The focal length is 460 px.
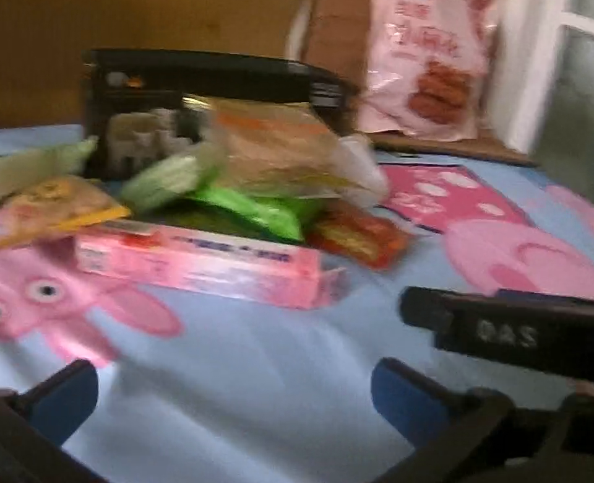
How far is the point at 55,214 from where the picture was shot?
19.1cm

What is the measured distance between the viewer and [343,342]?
20.2 centimetres

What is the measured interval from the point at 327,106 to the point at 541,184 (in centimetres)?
34.4

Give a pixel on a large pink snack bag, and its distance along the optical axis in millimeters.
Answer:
(427, 43), 488 millimeters

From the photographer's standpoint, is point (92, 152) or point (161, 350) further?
point (92, 152)

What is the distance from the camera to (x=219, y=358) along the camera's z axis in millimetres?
177

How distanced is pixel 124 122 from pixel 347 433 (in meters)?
0.235

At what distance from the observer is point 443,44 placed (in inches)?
19.48

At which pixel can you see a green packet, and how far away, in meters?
(260, 210), 0.241 meters

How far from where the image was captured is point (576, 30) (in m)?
0.567

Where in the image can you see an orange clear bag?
(273, 142)

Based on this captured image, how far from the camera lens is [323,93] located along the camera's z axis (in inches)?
13.05

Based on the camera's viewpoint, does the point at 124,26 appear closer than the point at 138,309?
No

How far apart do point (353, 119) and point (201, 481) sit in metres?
0.484

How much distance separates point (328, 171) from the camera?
9.52 inches

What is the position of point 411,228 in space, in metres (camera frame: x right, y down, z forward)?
(0.080, -0.009, 0.317)

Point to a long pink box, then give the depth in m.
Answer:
(198,265), 0.203 m

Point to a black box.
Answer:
(210,92)

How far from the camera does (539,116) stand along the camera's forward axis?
65.9 cm

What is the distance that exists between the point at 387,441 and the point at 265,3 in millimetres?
476

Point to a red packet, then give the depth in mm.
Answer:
(359, 234), 267 mm

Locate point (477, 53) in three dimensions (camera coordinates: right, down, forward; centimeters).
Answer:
(23.9, -24.2, 53.1)

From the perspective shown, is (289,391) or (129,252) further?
(129,252)
